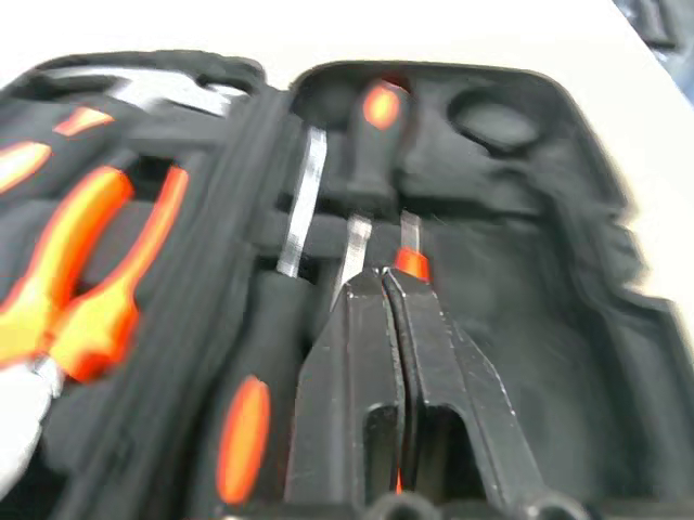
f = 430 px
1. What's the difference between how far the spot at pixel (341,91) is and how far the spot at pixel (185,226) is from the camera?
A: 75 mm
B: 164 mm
A
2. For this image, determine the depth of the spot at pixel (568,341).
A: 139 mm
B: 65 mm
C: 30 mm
A
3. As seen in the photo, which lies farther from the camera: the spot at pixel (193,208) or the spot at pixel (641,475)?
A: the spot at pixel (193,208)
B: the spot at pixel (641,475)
A
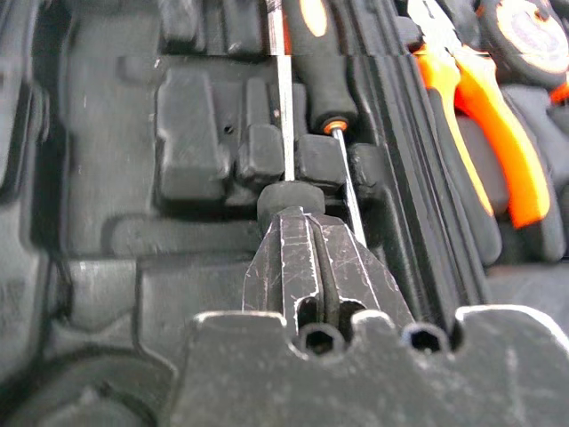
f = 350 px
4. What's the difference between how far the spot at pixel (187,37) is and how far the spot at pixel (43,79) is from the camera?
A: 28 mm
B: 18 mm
A
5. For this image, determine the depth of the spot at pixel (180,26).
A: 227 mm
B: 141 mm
B
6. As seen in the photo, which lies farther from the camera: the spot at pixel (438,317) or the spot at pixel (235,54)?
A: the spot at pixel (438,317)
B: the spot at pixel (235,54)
B
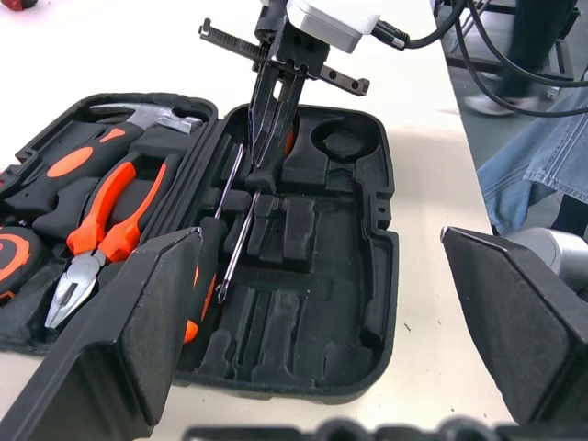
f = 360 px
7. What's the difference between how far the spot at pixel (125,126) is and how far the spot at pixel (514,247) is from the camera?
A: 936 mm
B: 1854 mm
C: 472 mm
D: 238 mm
D
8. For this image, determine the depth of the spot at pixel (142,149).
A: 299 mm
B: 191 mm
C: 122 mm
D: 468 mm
A
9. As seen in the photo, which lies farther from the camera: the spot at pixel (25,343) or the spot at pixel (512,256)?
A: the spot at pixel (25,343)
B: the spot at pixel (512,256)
A
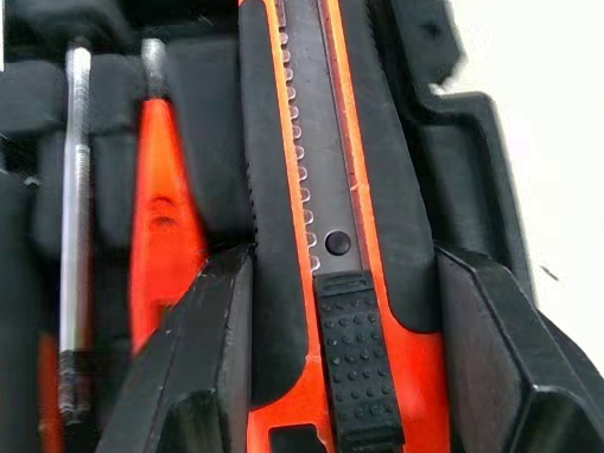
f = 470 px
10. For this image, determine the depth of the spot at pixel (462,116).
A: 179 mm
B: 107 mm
B
